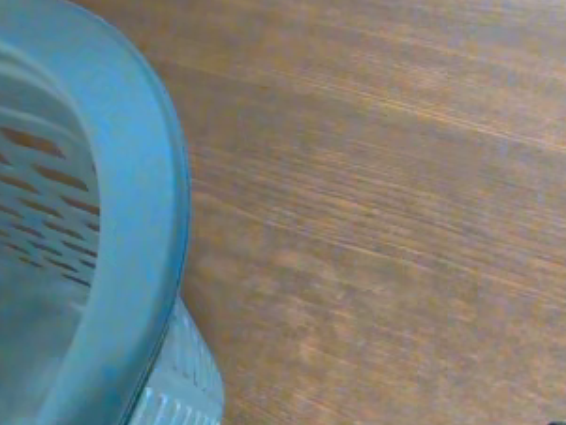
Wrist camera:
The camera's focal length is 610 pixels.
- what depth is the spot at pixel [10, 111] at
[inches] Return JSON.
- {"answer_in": 7.0}
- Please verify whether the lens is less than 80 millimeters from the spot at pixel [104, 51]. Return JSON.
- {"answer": false}
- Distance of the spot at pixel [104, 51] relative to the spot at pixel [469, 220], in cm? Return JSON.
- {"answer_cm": 31.1}
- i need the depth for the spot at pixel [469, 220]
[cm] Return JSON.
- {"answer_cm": 40.6}
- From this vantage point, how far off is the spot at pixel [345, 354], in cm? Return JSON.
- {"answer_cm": 38.2}
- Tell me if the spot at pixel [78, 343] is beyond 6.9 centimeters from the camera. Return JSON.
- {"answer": true}
